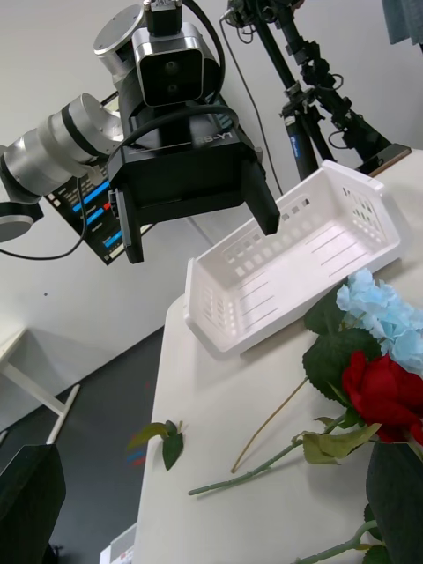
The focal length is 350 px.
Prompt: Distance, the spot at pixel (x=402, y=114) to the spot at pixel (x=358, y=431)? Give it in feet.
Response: 7.5 ft

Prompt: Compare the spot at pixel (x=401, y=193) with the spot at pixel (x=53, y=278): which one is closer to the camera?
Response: The spot at pixel (x=401, y=193)

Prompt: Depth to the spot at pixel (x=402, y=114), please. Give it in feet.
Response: 6.7 ft

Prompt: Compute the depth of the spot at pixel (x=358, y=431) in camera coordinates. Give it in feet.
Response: 1.1 ft

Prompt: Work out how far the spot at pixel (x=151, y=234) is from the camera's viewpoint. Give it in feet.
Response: 7.8 ft

